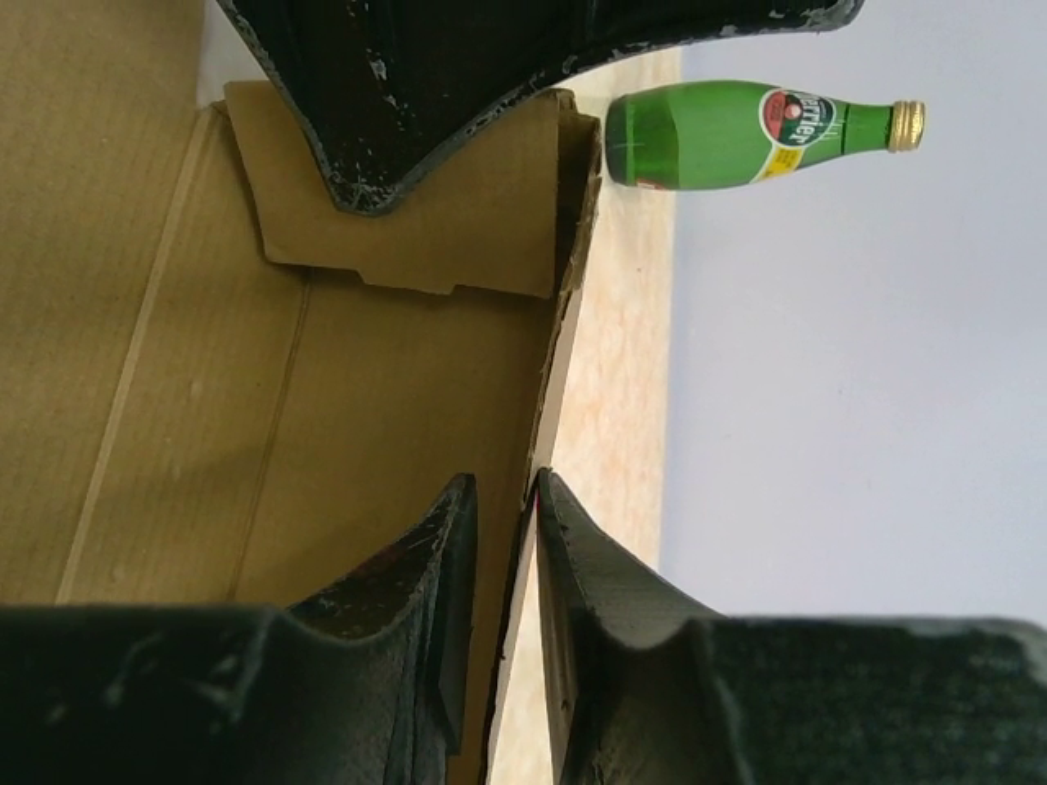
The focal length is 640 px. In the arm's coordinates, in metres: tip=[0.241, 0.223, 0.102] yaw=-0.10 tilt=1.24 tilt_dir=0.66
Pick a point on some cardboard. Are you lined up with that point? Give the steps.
Cardboard: at (226, 421)
Where the gripper would land if it went straight down: (243, 445)
Error right in the picture ≈ -0.005 m
Error up in the picture ≈ 0.008 m
Picture right, in the arm's axes = (cos(yaw), sin(yaw)) = (cos(-0.10), sin(-0.10)) = (0.995, -0.100)
Picture up, in the arm's axes = (-sin(yaw), cos(yaw)) = (0.100, 0.995)
Move = error right × picture right + error up × picture up = -0.005 × (0.995, -0.100) + 0.008 × (0.100, 0.995) = (-0.004, 0.008) m
New position = tip + move = (0.241, 0.223) + (-0.004, 0.008) = (0.237, 0.231) m
Length of the move = √((-0.004)² + 0.008²) = 0.009 m
Lined up (within 0.02 m)? 0.009 < 0.02, so yes
